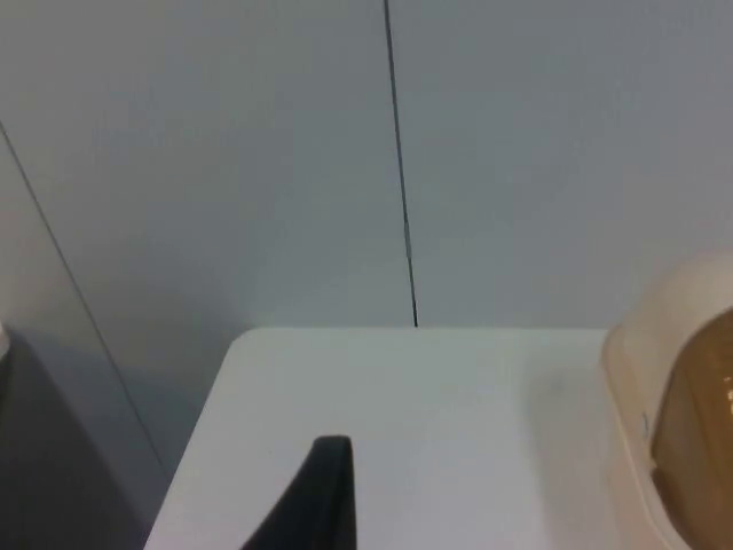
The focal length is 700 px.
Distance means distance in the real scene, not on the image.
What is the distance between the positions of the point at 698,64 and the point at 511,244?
0.743 ft

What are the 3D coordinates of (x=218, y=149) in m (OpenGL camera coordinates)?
(-0.146, 0.132, -0.672)

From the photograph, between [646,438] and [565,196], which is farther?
[565,196]

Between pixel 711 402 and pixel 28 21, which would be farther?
pixel 28 21

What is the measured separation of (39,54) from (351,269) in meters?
0.35

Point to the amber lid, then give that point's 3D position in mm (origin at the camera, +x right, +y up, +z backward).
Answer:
(700,441), at (198, -92, -425)

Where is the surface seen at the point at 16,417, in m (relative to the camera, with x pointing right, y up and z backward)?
(-0.490, -0.180, -0.980)

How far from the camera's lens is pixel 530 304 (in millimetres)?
749

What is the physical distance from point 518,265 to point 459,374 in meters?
0.13

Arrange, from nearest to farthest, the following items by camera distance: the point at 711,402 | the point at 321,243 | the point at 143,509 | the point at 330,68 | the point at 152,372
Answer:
the point at 711,402
the point at 330,68
the point at 321,243
the point at 152,372
the point at 143,509

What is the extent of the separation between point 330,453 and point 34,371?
895 millimetres

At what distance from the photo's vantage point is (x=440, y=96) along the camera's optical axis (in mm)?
610

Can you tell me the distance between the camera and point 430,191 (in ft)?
2.21

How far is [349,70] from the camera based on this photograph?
1.983 ft

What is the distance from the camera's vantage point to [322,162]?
26.27 inches

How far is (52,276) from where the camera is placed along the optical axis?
2.648 ft

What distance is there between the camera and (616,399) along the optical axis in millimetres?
515

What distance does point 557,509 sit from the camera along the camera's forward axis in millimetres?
589
